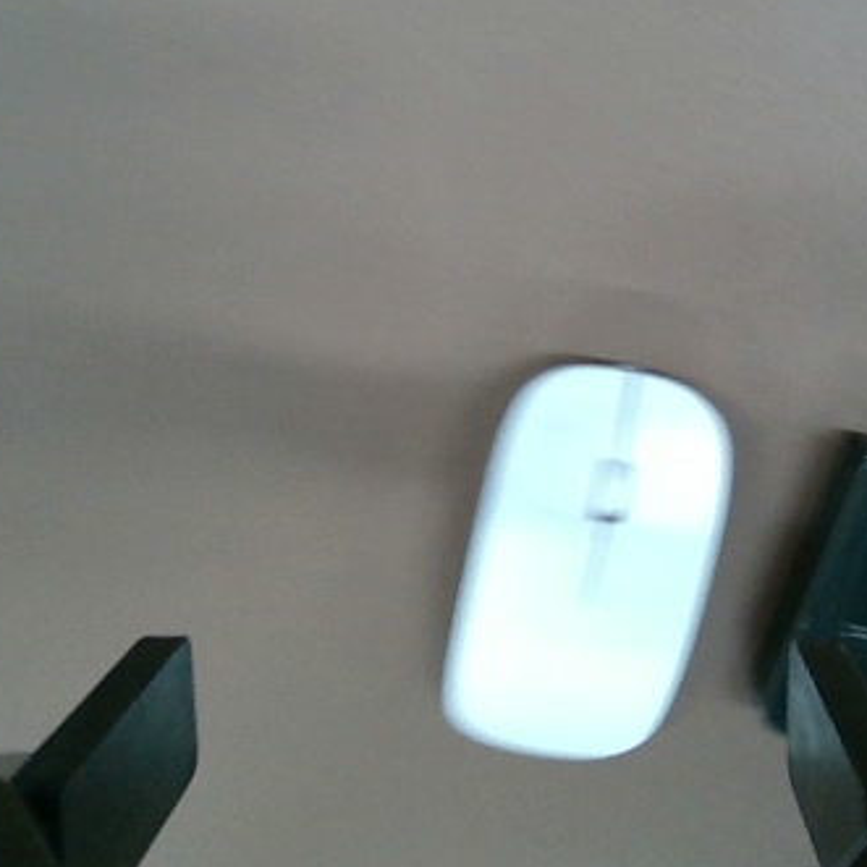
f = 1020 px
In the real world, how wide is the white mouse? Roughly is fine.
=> About 6 centimetres across.
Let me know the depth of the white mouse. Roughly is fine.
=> Around 24 centimetres.
